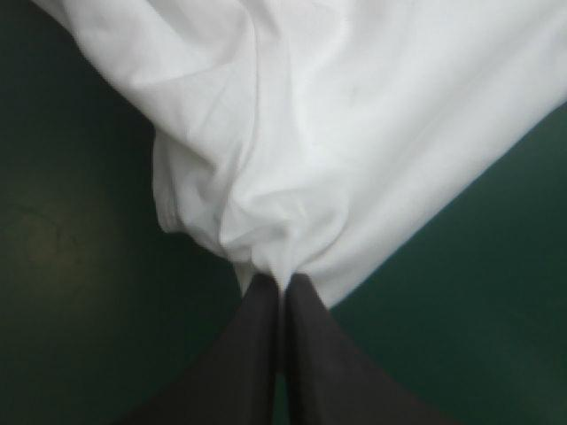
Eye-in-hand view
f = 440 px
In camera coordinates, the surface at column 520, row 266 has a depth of 10.0 inches.
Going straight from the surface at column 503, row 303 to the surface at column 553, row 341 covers 1.6 inches.
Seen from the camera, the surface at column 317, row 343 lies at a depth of 3.2 inches.
